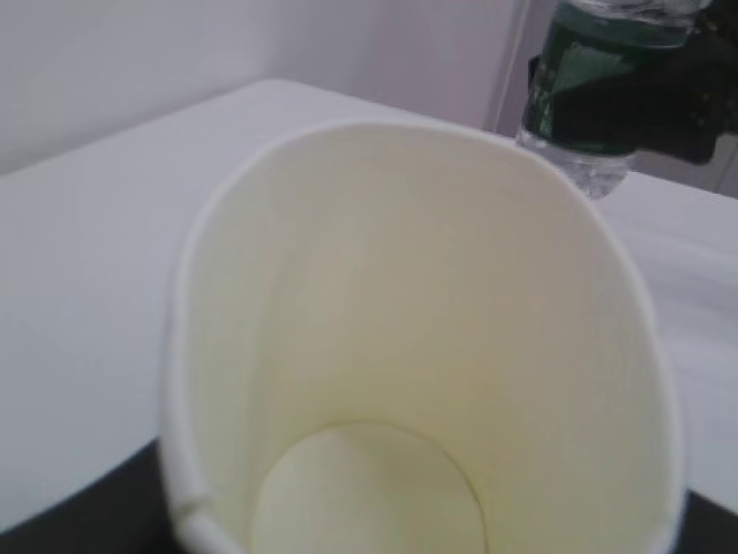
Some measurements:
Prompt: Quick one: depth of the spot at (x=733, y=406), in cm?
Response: Approx. 31.6 cm.

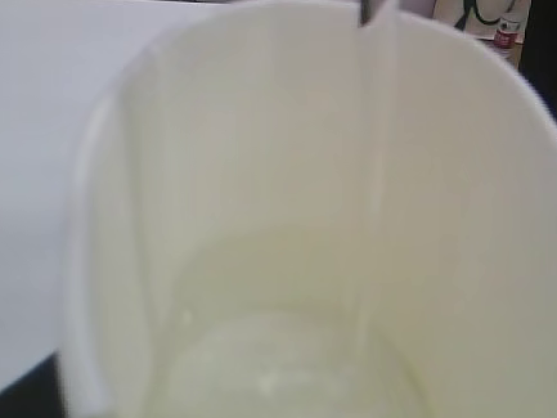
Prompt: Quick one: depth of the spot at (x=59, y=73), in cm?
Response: Approx. 39.6 cm.

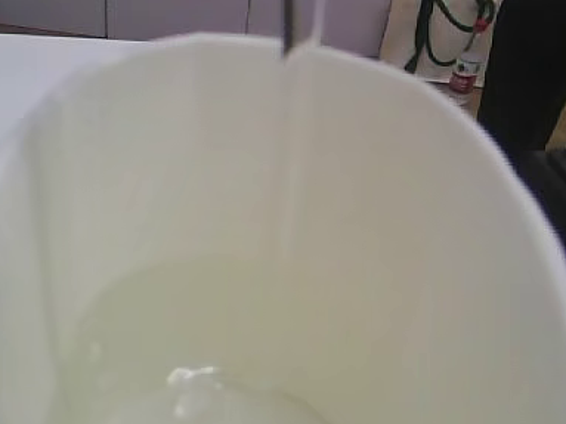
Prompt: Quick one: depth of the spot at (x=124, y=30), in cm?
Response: Approx. 182.6 cm.

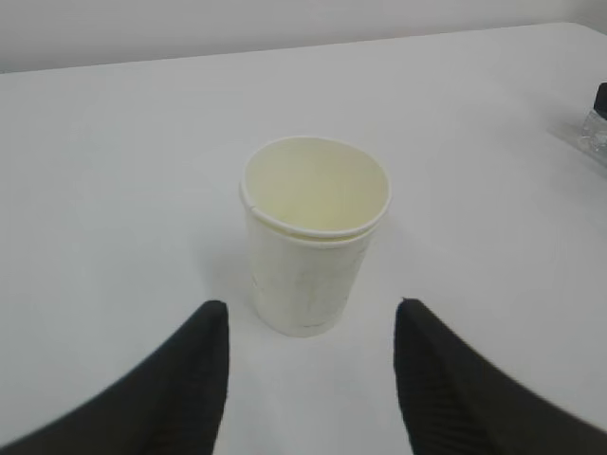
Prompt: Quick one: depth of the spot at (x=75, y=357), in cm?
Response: Approx. 23.4 cm.

